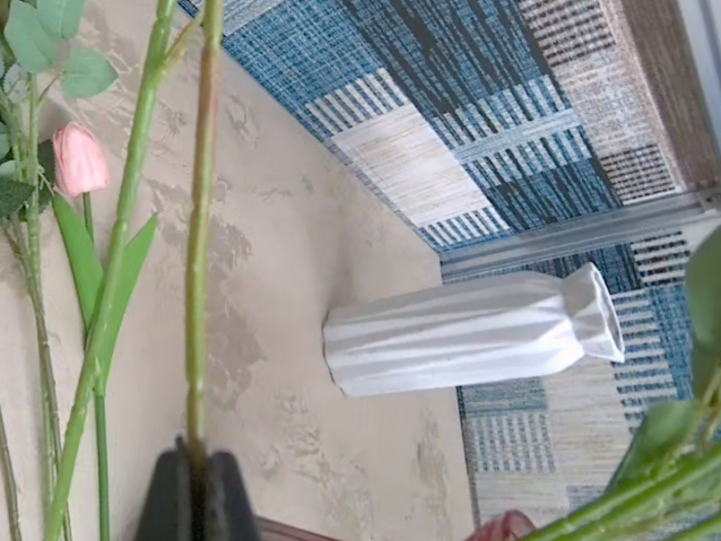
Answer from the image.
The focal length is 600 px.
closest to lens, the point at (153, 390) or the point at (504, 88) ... the point at (153, 390)
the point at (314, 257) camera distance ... 64.7 centimetres
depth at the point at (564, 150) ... 81.5 centimetres
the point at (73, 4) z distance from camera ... 31.2 centimetres
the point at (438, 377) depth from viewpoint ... 59.4 centimetres
